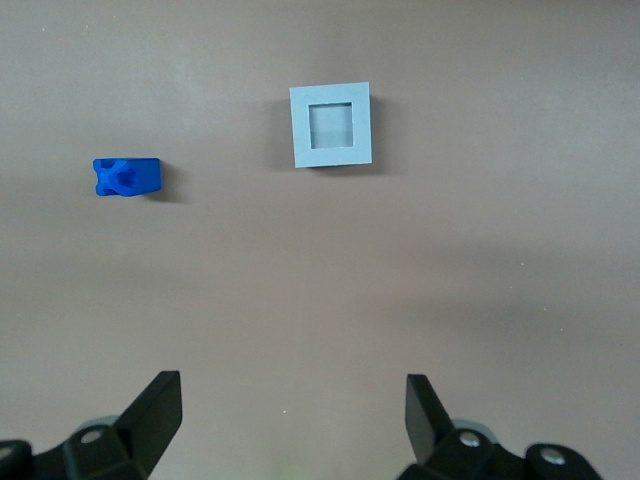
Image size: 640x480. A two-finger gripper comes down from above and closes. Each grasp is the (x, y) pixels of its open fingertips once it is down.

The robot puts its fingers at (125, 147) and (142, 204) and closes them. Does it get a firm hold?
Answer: Yes

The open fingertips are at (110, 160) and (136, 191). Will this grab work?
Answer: No

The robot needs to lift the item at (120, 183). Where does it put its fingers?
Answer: [[123, 150], [130, 203]]

